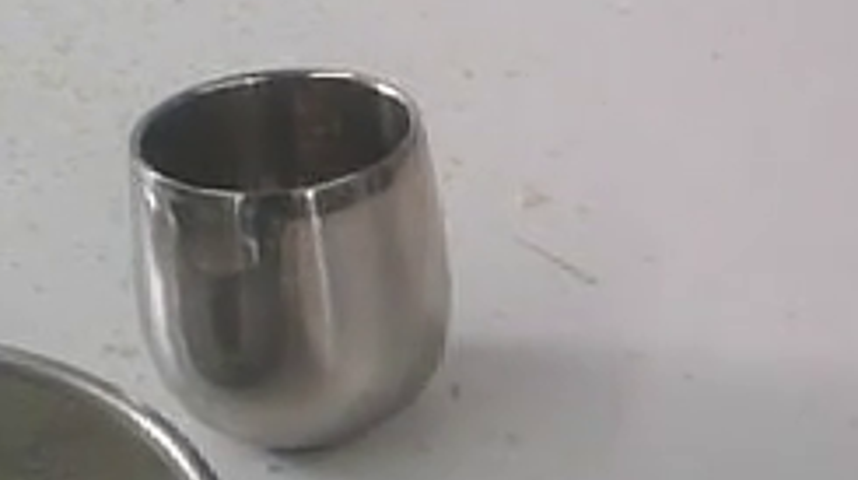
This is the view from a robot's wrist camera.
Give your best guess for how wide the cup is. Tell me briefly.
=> The cup is roughly 7.1 cm across.
